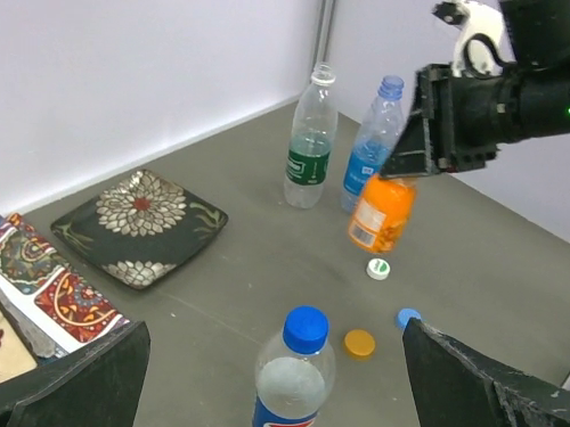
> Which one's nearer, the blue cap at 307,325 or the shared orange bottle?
blue cap
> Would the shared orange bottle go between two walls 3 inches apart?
Yes
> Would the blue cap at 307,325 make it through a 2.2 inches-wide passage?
Yes
